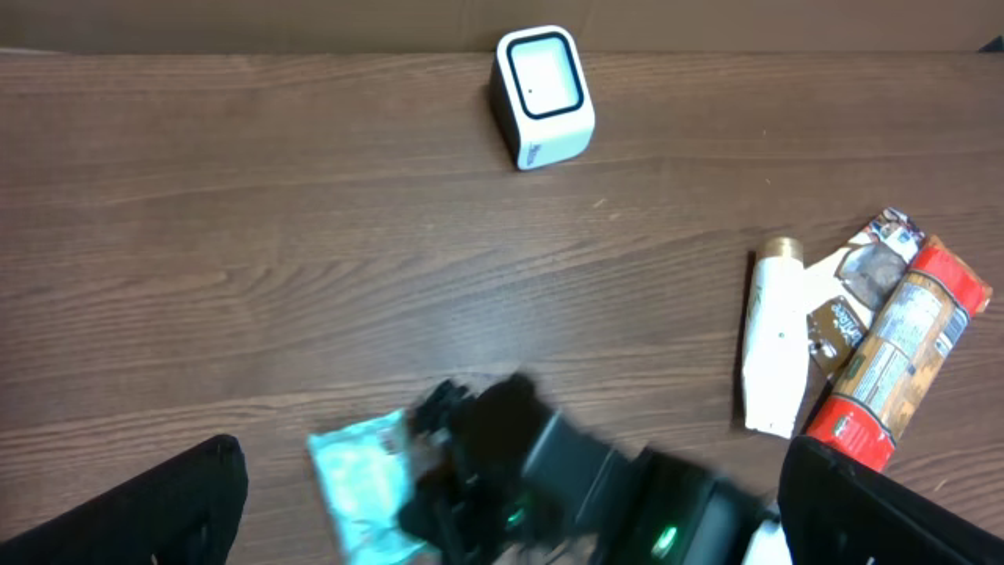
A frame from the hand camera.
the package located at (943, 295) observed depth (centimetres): 56.3
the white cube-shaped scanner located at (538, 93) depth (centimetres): 52.6
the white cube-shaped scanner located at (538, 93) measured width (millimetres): 101
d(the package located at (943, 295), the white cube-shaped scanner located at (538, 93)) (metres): 0.503
